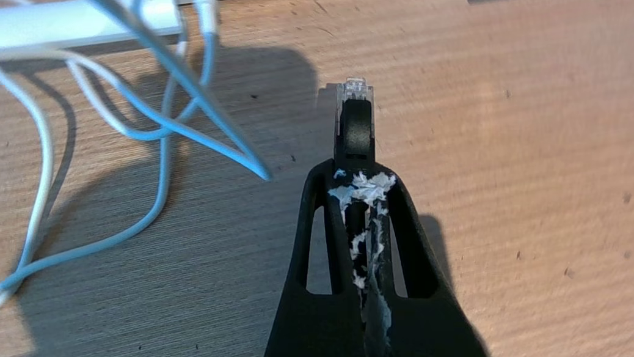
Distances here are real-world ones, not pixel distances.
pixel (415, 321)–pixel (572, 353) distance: 10.9cm
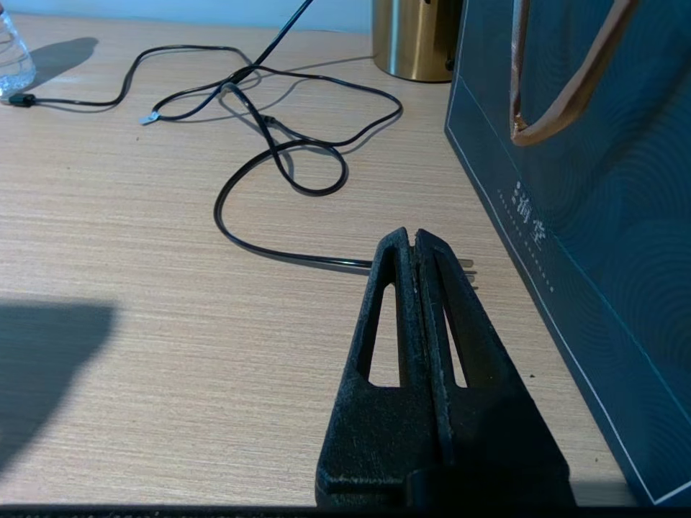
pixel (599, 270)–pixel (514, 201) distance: 9.5cm
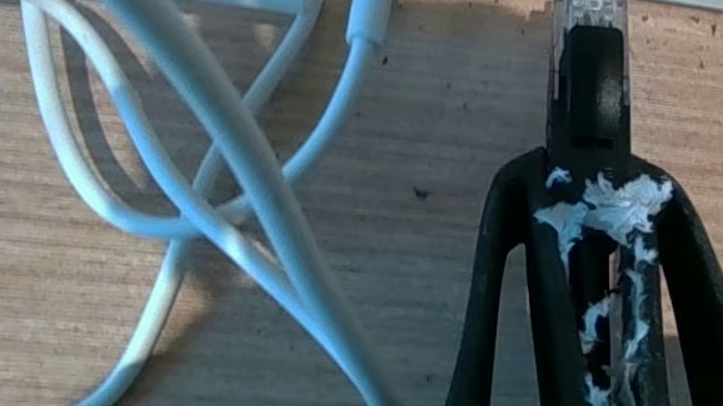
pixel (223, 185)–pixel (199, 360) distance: 2.7cm
